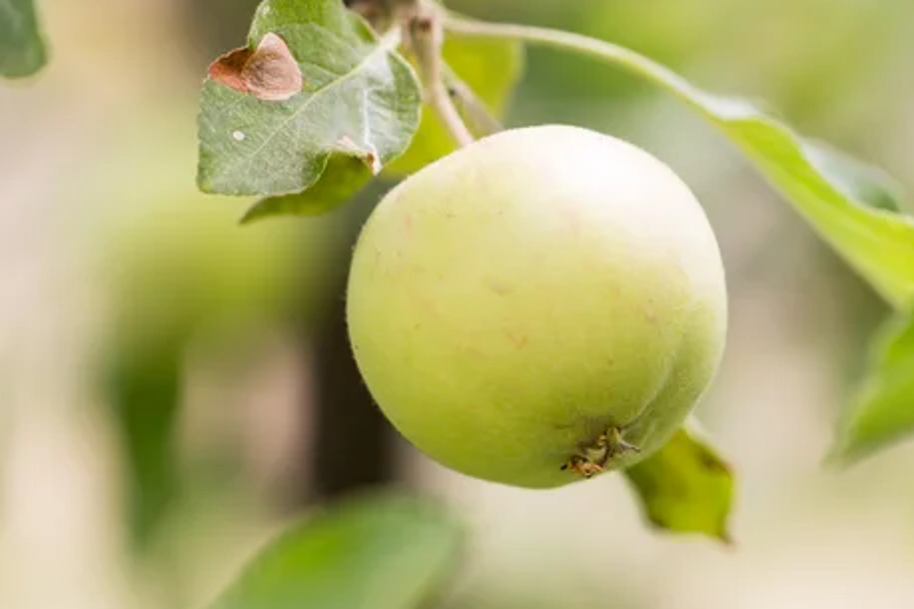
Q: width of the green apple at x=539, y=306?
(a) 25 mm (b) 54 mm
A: (b) 54 mm
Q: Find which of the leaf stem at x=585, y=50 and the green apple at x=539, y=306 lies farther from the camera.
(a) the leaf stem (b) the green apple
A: (a) the leaf stem
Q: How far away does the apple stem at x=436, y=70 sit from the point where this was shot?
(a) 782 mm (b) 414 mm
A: (b) 414 mm
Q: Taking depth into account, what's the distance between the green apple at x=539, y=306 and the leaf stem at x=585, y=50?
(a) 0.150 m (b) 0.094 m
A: (b) 0.094 m
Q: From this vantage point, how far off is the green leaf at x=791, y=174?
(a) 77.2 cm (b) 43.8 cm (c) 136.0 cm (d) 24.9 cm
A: (b) 43.8 cm
